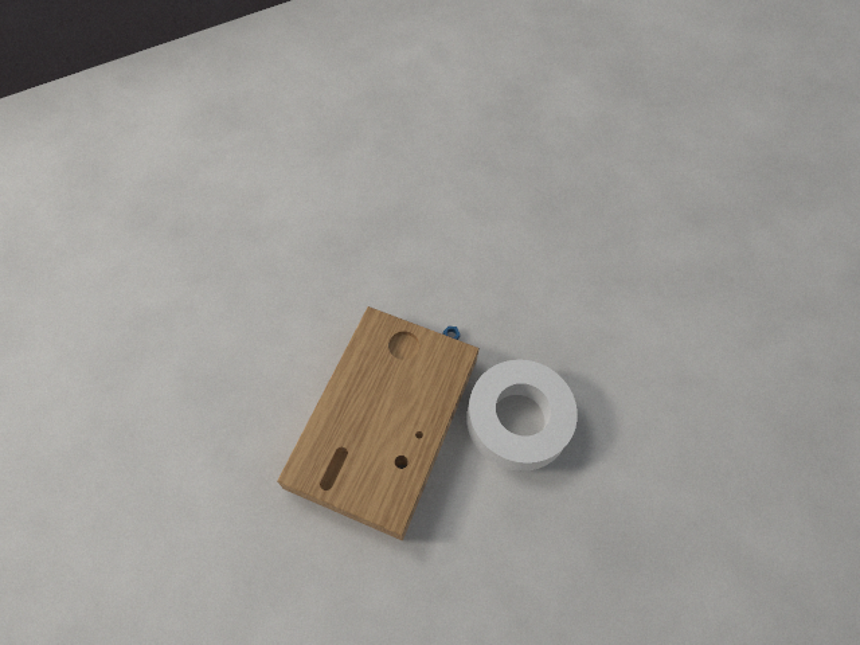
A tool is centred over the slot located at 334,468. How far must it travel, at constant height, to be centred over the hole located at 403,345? 83 mm
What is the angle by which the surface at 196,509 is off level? 0°
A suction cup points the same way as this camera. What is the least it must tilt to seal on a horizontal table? 27°
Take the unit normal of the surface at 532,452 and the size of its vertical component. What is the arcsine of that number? 90°
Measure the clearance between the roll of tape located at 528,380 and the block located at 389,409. 5 mm
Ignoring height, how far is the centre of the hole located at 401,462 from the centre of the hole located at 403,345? 71 mm
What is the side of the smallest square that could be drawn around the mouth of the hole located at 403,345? 19 mm
